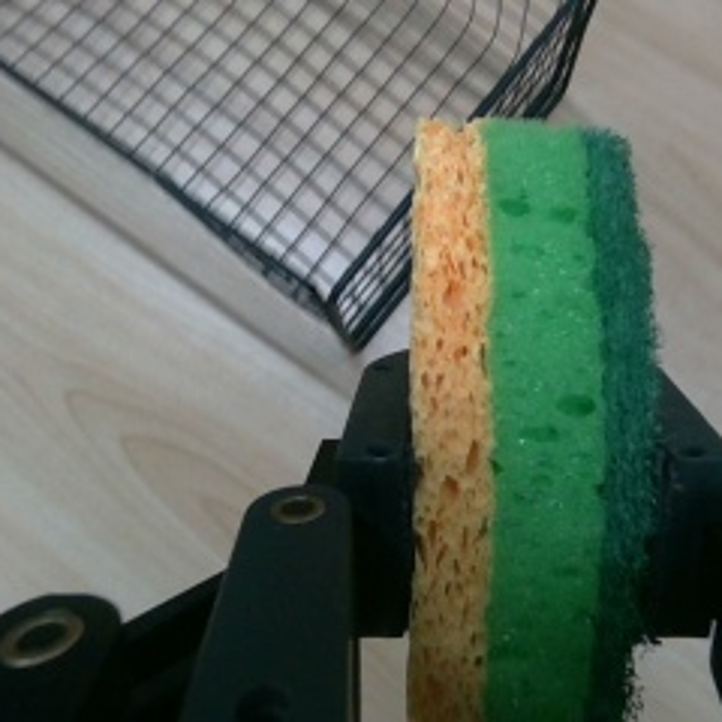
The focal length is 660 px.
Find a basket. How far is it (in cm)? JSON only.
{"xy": [257, 97], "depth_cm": 27.3}
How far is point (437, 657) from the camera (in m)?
0.07
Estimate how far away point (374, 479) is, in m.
0.08
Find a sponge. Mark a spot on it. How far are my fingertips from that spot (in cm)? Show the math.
Where the fingertips would meet: pixel (504, 410), depth ~ 11.2 cm
Sponge: pixel (530, 335), depth ~ 7.4 cm
Forward = object depth - fingertip depth = 7.4 - 11.2 = -3.8 cm
Right of the fingertips ~ 0.0 cm
Down from the fingertips ~ -1.1 cm
Distance = sqrt(forward**2 + right**2 + down**2) = sqrt((-3.8)**2 + 0.0**2 + (-1.1)**2) = 4.0 cm
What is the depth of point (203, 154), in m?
0.27
